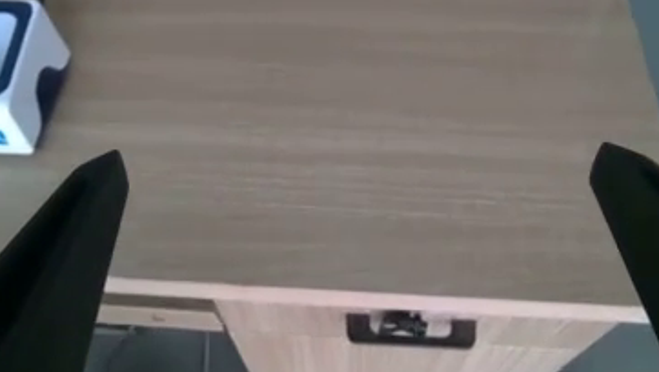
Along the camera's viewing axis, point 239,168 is 470 millimeters out.
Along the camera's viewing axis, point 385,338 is 501 millimeters out.
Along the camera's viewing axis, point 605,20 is 560 millimeters out.
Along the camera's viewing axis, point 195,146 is 480 millimeters out.
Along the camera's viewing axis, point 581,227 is 447 millimeters out.
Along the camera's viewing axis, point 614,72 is 527 millimeters out.
